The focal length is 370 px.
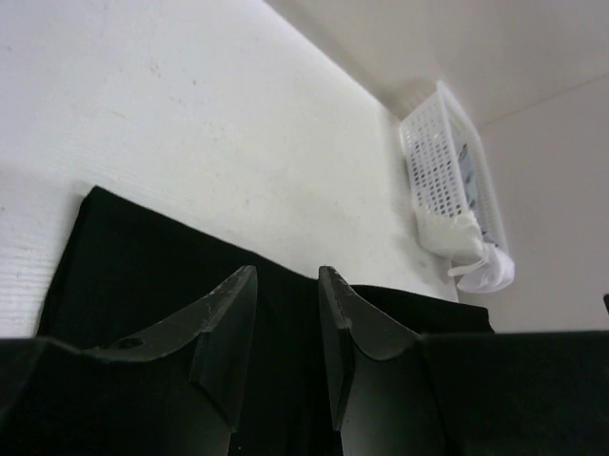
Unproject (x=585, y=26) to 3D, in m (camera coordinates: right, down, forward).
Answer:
(0.472, -0.340, 0.603)

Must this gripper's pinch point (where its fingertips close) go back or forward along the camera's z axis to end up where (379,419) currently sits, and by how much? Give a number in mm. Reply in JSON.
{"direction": "back", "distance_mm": 92}

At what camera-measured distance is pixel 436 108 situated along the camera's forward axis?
685 millimetres

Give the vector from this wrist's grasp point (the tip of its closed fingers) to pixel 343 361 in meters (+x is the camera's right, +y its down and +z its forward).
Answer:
(0.014, 0.010, -0.072)

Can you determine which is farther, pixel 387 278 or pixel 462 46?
pixel 462 46

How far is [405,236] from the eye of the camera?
647mm

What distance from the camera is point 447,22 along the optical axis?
58.7 centimetres

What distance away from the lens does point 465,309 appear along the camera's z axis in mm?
360

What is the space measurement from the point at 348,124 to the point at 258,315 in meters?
0.374

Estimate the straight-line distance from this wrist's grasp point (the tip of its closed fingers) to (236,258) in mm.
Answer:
196

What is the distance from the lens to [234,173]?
14.83 inches

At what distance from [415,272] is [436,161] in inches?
7.97

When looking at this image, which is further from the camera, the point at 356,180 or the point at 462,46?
the point at 462,46

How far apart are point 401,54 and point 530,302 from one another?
1.767 feet

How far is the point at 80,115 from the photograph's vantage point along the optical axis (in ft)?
0.894

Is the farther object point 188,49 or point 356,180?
point 356,180

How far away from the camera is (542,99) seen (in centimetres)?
77.7

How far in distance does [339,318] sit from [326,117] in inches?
19.65

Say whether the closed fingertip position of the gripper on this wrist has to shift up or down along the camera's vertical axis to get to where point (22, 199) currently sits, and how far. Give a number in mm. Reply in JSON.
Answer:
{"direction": "up", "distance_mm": 38}

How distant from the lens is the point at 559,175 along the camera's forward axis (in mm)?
739

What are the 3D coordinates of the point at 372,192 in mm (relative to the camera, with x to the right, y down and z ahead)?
(120, -66, 594)

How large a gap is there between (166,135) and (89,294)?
15.4 cm

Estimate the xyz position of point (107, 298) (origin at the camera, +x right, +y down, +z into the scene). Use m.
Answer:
(-0.128, 0.044, 0.249)

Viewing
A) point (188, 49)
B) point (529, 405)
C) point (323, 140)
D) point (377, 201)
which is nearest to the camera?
point (529, 405)

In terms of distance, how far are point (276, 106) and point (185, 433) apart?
0.437 metres

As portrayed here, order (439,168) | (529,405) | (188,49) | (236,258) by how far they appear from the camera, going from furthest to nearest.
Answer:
(439,168) → (188,49) → (236,258) → (529,405)

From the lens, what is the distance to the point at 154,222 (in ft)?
0.948
